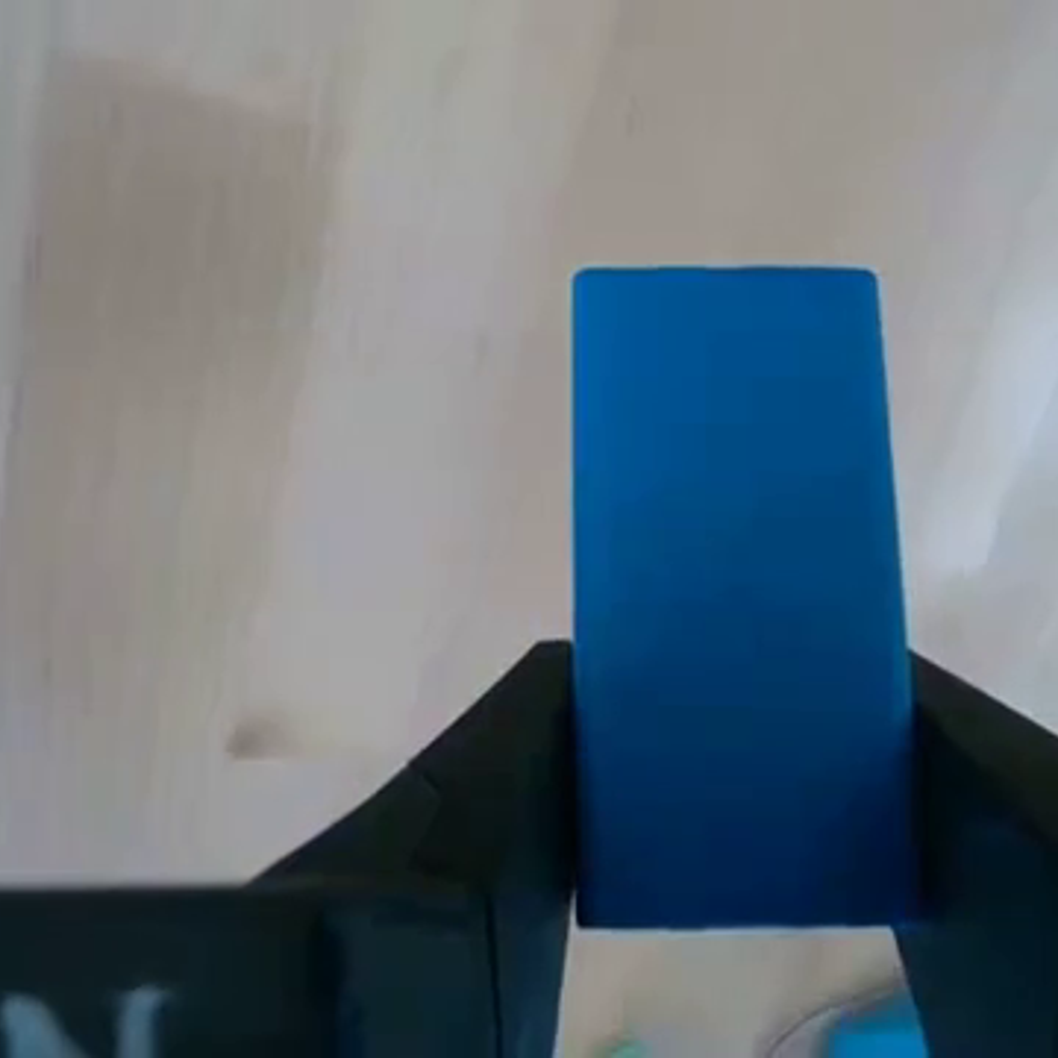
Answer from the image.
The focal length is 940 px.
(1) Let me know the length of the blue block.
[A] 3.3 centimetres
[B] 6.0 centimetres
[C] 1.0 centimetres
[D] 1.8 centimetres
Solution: [B] 6.0 centimetres
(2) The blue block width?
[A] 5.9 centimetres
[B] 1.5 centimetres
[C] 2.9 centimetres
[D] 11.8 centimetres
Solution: [C] 2.9 centimetres
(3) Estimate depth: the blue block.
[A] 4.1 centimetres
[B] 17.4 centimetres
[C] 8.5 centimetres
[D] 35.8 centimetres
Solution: [C] 8.5 centimetres
